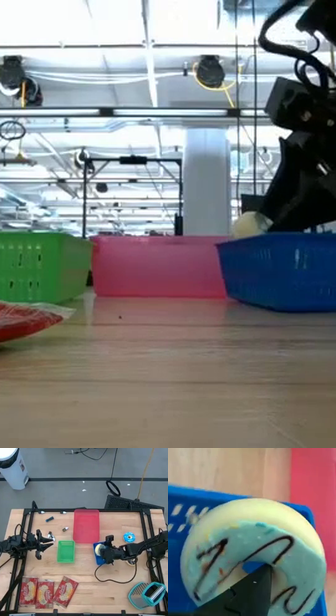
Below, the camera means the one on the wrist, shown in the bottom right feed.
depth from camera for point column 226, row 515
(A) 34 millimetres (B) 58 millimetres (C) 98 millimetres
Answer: (C) 98 millimetres
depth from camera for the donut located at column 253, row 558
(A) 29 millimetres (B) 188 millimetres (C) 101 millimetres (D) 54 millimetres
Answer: (C) 101 millimetres
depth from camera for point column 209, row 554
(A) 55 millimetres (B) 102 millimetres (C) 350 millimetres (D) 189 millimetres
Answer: (B) 102 millimetres
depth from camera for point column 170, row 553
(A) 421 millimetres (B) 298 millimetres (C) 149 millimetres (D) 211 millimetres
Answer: (C) 149 millimetres
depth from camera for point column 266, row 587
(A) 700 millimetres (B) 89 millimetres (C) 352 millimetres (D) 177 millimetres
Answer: (B) 89 millimetres
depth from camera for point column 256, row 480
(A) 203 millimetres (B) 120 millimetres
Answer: (A) 203 millimetres
